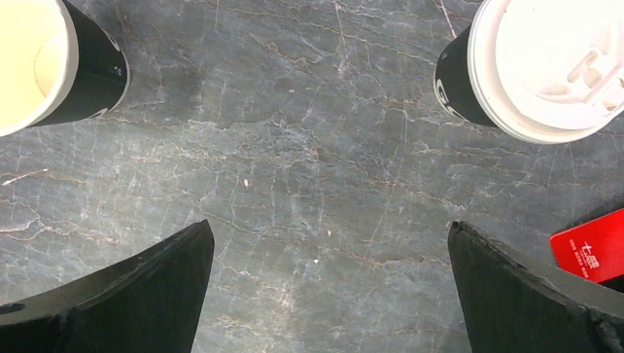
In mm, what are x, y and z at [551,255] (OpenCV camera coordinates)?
(195, 64, 329)

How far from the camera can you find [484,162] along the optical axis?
0.319 metres

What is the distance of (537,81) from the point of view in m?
0.198

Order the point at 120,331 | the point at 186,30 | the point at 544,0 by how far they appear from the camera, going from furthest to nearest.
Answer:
the point at 186,30 > the point at 544,0 > the point at 120,331

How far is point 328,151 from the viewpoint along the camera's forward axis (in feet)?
1.030

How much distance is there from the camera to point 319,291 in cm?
32.5

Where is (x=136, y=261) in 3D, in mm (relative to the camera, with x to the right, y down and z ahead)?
(-44, 21, 107)

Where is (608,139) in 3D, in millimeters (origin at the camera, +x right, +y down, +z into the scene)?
(237, -29, 321)

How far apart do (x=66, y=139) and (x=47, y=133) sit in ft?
0.045

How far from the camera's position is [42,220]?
1.025 feet

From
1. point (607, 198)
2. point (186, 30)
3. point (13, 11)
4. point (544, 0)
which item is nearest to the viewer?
point (544, 0)

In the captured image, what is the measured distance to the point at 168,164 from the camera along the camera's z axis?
311 millimetres

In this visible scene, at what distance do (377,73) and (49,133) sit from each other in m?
0.239

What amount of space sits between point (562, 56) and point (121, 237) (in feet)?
1.001

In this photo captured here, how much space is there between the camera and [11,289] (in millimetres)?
316

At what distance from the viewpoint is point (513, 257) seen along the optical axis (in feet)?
0.339

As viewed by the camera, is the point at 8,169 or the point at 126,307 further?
the point at 8,169

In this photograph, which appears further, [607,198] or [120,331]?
[607,198]

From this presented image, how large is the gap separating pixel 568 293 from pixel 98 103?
0.265 meters

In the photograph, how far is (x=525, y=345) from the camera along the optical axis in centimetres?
8.8

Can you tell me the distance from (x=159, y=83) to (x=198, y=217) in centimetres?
10.0

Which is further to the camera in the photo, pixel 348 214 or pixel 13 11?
pixel 348 214

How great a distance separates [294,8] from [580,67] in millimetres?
190
